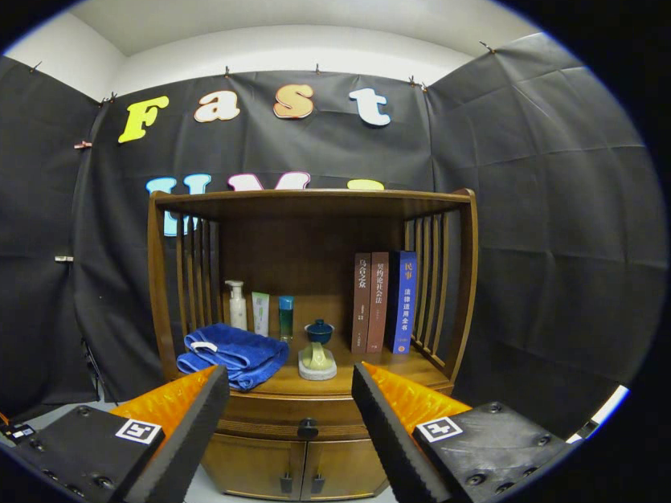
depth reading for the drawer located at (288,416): 36.3cm.
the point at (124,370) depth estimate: 87.9cm.
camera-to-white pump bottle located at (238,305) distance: 61.1cm.
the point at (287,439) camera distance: 36.2cm.
